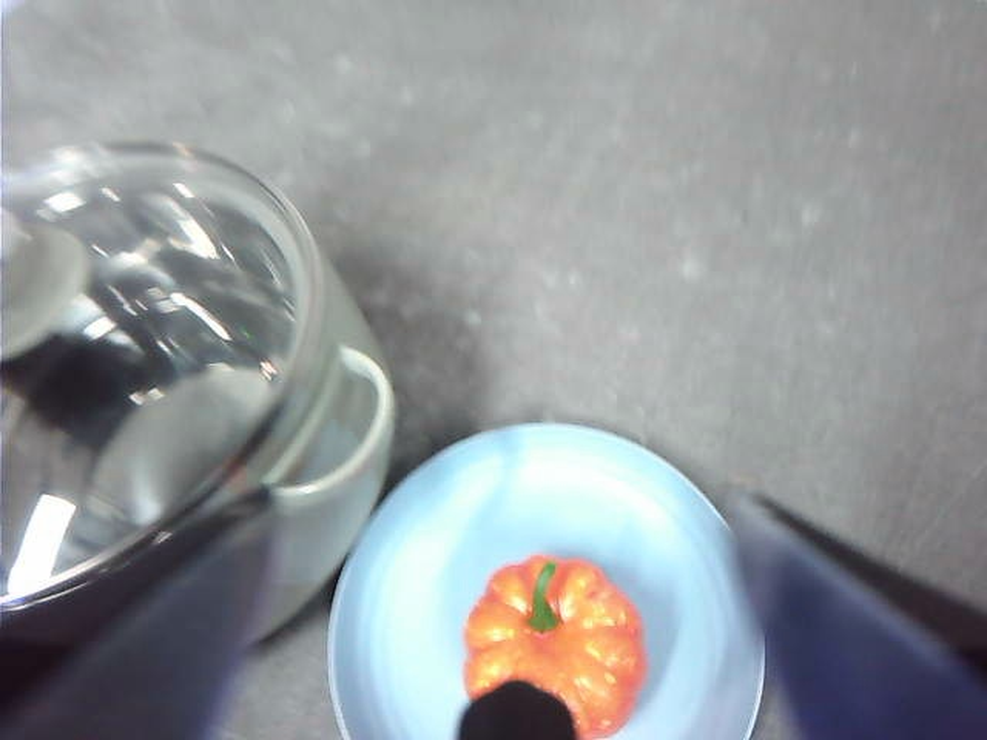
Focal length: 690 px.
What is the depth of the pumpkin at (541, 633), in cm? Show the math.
True size ≈ 7.6 cm
Edge pixels: (473, 608), (645, 671)
Apparent size = √((645 − 473)² + (671 − 608)²) = 183 px
Depth = focal length × true size ÷ apparent size = 690 × 7.6 ÷ 183 = 28.7 cm
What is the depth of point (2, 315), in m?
0.263
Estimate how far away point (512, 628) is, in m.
0.289
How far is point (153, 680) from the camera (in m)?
0.089
